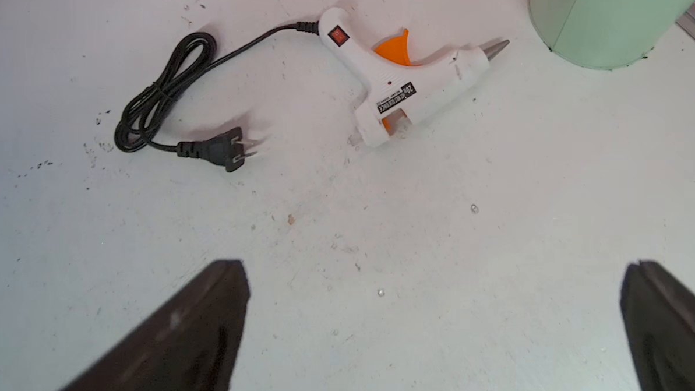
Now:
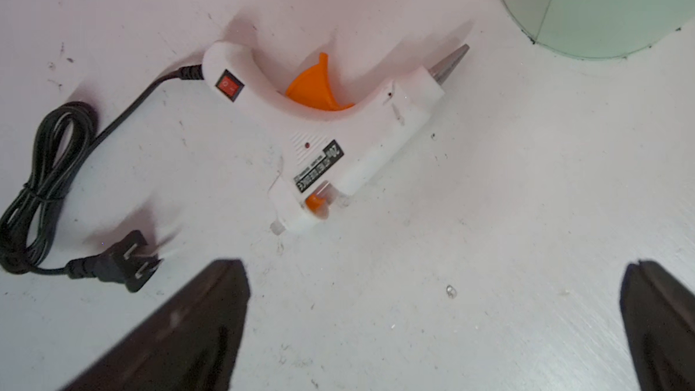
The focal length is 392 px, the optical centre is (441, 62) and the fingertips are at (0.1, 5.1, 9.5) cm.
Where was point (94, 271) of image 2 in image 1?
[200, 151]
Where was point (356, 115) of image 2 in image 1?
[428, 68]
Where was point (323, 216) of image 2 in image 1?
[391, 135]
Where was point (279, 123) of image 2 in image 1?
[371, 66]
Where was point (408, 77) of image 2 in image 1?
[467, 51]
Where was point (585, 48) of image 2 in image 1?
[586, 57]
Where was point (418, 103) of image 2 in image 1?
[473, 68]
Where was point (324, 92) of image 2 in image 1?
[403, 54]
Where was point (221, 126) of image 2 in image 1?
[315, 69]
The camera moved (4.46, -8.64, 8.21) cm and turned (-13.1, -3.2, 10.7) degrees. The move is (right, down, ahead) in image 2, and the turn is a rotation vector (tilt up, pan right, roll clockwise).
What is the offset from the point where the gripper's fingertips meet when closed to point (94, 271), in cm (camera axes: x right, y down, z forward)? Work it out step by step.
Match in image 1: (200, 151)
Lens distortion: small
With the camera's turn undone = (200, 151) rotated by (13.1, 3.2, -10.7) degrees = (248, 97)
Shift in y = 97 - 271 = -174 px
Pixels from centre = 97 - 62 = 35 px
Depth = (focal length × move down - pixels from centre × move ahead) / shift = (392 × (-8.64) - 35 × 8.21) / (-174) = (-3386.88 - 287.35) / (-174) = -3674.23 / (-174) = 21.1 cm
Right of the camera ≈ -18.7 cm
Down from the camera ≈ 10.6 cm
Offset = (right, down, depth) - fingertips = (-18.7, 10.6, 21.1) - (0.1, 5.1, 9.5) = (-18.8, 5.5, 11.6) cm
Between the fingers? no
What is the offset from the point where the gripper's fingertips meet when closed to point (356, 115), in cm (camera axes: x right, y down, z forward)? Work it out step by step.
Match in image 1: (428, 68)
Lens distortion: small
With the camera's turn undone = (428, 68) rotated by (13.1, 3.2, -10.7) degrees = (443, -22)
Shift in y = -22 - 115 = -137 px
Pixels from centre = -22 - 62 = -84 px
Depth = (focal length × move down - pixels from centre × move ahead) / shift = (392 × (-8.64) - (-84) × 8.21) / (-137) = (-3386.88 - (-689.64)) / (-137) = -2697.24 / (-137) = 19.7 cm
Right of the camera ≈ -4.3 cm
Down from the camera ≈ 2.5 cm
Offset = (right, down, depth) - fingertips = (-4.3, 2.5, 19.7) - (0.1, 5.1, 9.5) = (-4.4, -2.6, 10.2) cm
Between the fingers? no
